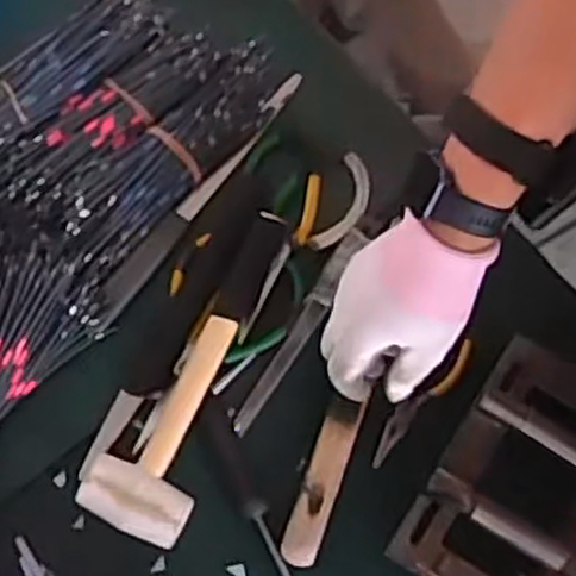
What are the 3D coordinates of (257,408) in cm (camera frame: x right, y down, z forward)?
(-2.4, 9.4, 69.6)

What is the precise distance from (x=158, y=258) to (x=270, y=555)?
9.66 inches

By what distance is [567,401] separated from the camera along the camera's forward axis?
697mm

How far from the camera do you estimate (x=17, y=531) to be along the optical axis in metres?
0.667

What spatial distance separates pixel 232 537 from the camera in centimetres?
66.2

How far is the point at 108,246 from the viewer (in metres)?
0.703

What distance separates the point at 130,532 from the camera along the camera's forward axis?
64.5 cm

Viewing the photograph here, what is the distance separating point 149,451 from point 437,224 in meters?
0.281

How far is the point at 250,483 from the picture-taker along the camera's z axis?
2.212 ft

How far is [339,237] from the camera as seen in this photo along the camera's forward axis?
724 mm

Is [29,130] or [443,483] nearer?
[443,483]

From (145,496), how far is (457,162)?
317 millimetres

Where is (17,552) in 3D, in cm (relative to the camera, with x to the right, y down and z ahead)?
(-20.5, 20.1, 66.6)

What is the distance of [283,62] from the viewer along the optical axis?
0.781 metres

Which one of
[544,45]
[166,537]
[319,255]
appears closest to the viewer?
[544,45]

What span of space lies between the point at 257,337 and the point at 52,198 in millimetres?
198

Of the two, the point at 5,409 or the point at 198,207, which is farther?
the point at 198,207

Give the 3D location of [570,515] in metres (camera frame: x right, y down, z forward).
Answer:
(0.224, 0.182, 0.725)

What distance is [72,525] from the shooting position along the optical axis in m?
0.668

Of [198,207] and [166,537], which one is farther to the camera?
[198,207]

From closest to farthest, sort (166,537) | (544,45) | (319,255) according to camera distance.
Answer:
(544,45), (166,537), (319,255)

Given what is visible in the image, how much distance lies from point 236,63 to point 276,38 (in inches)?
1.98

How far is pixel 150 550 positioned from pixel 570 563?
302 millimetres
